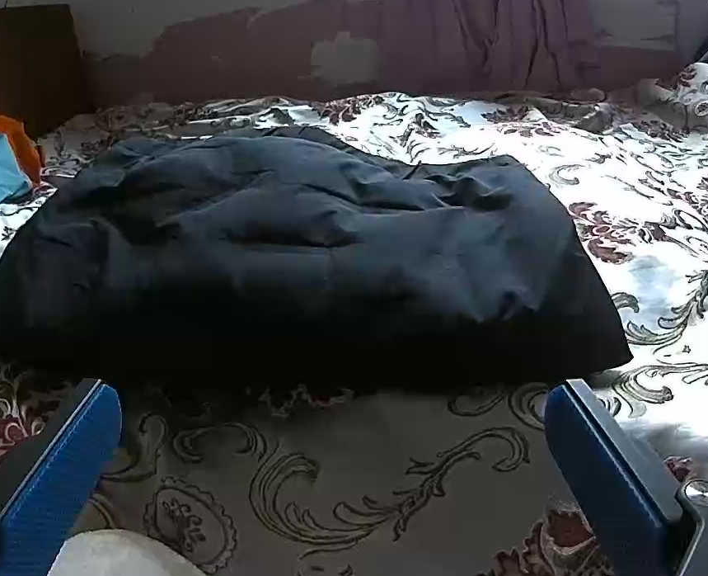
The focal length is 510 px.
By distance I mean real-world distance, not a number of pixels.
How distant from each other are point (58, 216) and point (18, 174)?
76.5 cm

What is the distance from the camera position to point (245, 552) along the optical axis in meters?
0.270

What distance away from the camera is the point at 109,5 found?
1375 mm

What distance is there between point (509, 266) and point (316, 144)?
0.207 m

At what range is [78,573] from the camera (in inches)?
7.89

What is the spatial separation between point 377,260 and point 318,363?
76 millimetres

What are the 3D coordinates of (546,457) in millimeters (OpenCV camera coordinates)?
(114, 102, 275)

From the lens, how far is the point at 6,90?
1.076 metres

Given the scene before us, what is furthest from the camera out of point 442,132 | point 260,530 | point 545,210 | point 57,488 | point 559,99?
point 559,99

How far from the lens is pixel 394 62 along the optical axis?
1.377 m

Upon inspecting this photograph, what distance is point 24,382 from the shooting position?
32.9 centimetres

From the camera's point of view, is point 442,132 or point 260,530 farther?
point 442,132

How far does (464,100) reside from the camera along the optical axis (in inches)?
47.73

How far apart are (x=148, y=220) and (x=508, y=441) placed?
303mm

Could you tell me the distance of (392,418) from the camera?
0.316 meters

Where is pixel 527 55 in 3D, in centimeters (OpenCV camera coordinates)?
(50.8, -65.0, 128.1)

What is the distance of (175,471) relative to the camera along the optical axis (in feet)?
1.010

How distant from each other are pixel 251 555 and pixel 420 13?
55.59 inches

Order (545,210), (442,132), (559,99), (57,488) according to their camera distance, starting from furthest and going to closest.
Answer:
(559,99) → (442,132) → (545,210) → (57,488)

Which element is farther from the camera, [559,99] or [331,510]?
[559,99]

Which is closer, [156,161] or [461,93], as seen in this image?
[156,161]

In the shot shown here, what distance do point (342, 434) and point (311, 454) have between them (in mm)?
24

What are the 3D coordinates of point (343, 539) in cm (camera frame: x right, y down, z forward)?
(-0.5, 14.8, 27.3)
